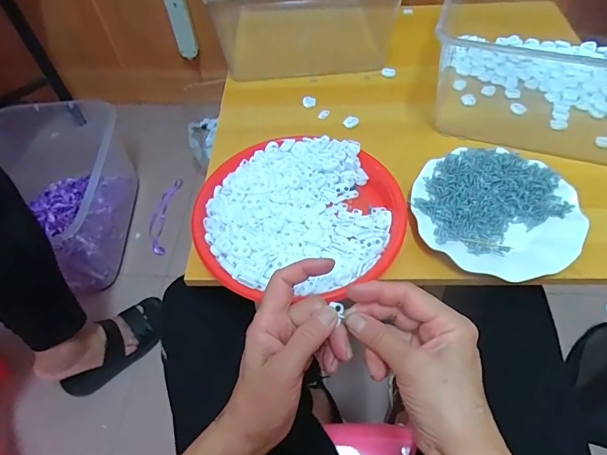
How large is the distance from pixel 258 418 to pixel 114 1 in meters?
1.20

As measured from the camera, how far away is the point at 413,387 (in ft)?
0.86

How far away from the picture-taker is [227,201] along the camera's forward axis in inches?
18.67

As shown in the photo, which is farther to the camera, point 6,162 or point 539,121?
point 6,162

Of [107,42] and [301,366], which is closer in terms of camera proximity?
[301,366]

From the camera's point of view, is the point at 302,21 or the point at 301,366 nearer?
the point at 301,366

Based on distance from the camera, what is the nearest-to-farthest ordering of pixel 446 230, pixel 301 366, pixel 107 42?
pixel 301 366 → pixel 446 230 → pixel 107 42

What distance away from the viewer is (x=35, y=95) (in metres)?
1.15

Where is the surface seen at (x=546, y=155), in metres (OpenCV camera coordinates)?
(0.324, -0.096, 0.546)

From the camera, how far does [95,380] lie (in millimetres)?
829

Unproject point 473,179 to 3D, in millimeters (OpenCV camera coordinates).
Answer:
(203, -58, 489)

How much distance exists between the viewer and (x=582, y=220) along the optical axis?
446 millimetres

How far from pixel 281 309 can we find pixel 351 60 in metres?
0.58

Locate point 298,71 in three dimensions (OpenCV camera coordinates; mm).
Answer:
(-9, -275, 722)

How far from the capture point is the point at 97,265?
96.7 cm

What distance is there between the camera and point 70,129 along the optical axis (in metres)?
1.21

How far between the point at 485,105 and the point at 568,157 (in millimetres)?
130

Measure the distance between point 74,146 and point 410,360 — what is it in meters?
1.30

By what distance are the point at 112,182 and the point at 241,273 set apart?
0.84 meters

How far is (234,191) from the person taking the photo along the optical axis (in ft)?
1.57

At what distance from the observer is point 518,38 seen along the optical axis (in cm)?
64.9

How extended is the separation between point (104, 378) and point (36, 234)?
14.60 inches

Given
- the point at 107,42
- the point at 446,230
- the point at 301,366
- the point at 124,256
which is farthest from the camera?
the point at 107,42
